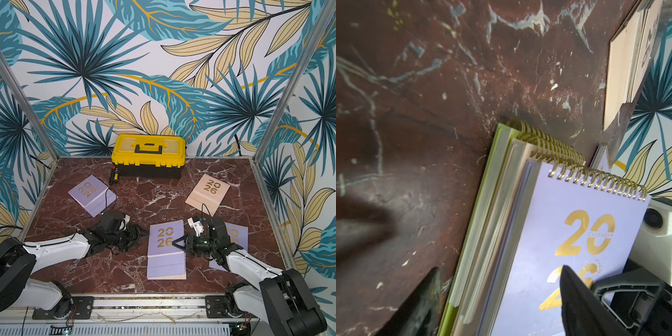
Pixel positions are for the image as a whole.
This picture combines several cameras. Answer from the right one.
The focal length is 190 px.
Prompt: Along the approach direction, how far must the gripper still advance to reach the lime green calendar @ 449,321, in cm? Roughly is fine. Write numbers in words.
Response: Two centimetres.

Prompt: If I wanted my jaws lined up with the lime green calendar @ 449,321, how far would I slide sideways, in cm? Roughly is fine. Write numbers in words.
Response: Left four centimetres.

